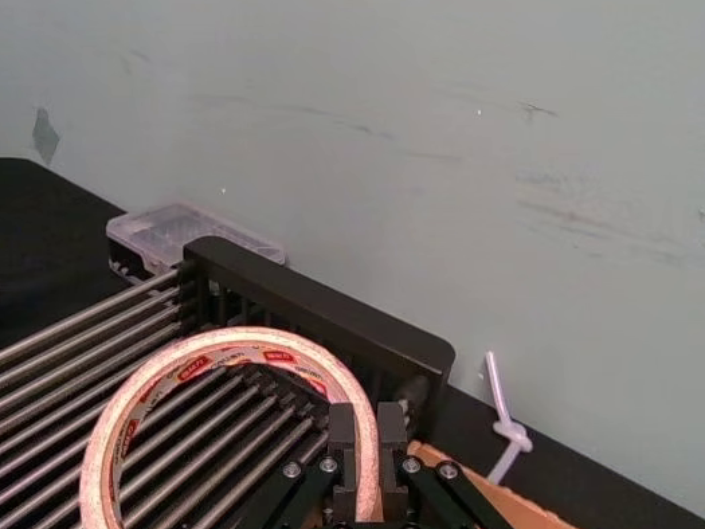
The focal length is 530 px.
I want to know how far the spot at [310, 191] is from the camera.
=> 449 mm
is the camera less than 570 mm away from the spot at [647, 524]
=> Yes
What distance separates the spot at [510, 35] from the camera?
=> 313 mm
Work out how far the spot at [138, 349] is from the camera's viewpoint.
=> 377 mm
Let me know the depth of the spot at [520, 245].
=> 357 mm
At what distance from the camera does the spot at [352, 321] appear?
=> 333 mm
